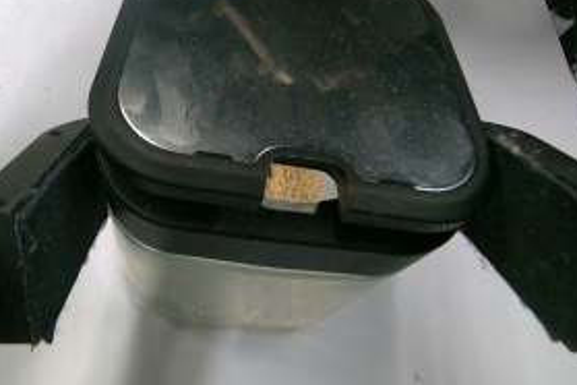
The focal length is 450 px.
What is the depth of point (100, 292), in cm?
14.7
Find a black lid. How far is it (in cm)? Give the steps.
Position in the image: (280, 58)
Endpoints: (104, 56), (473, 108)
Apparent size = sqrt((473 - 104)**2 + (108 - 56)**2) = 373 px
True size ~ 6.7 cm
Distance from the camera = focal length * true size / apparent size = 450 * 6.7 / 373 = 8.1 cm
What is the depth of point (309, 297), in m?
0.114
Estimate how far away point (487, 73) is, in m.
0.231
